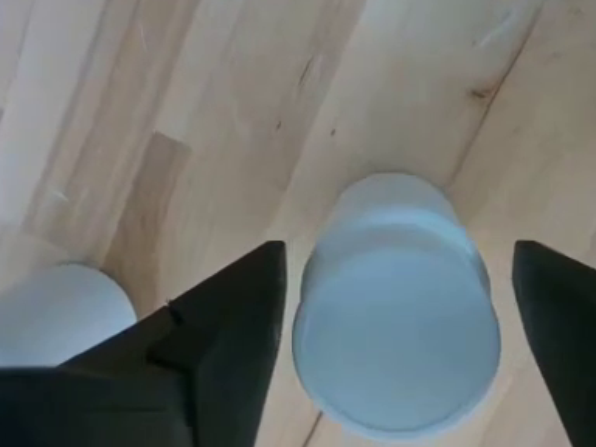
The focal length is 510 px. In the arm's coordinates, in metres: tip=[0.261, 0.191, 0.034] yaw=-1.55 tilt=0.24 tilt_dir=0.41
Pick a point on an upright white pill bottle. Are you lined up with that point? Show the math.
Upright white pill bottle: at (398, 312)
Spot straight below the gripper: (413, 265)
Error right in the image ≈ -0.003 m
Error up in the image ≈ 0.000 m
Image right, in the arm's axes = (cos(yaw), sin(yaw)) = (cos(-1.55), sin(-1.55)) = (0.021, -1.000)
Image up, in the arm's axes = (-sin(yaw), cos(yaw)) = (1.000, 0.021)
Move = error right · image right + error up · image up = -0.003 · (0.021, -1.000) + 0.000 · (1.000, 0.021) = (0.000, 0.003) m
Target = tip + move = (0.261, 0.191) + (0.000, 0.003) = (0.261, 0.194) m
Distance to move = √(0.000² + 0.003²) = 0.003 m
Lined up (within 0.02 m)? 0.003 < 0.02, so yes
